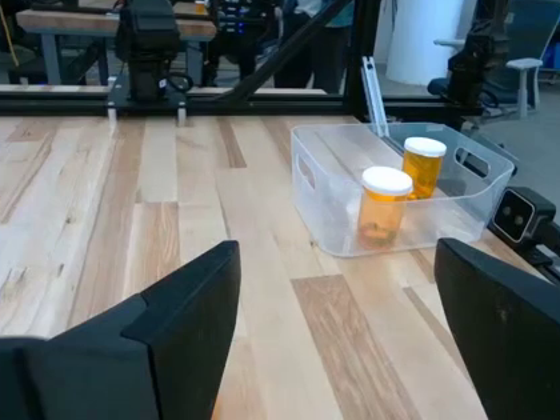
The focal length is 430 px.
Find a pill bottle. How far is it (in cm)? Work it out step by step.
Location: (387, 184)
Opposite edges: (381, 248), (387, 168)
Size in the image = sqrt((387 - 381)^2 + (248 - 168)^2) = 80 px
Real size: about 7.5 cm
Distance = focal length * real size / size in the image = 430 * 7.5 / 80 = 40.3 cm
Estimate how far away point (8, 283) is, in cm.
33.1
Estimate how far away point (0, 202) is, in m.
0.434
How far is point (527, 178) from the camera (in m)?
2.563
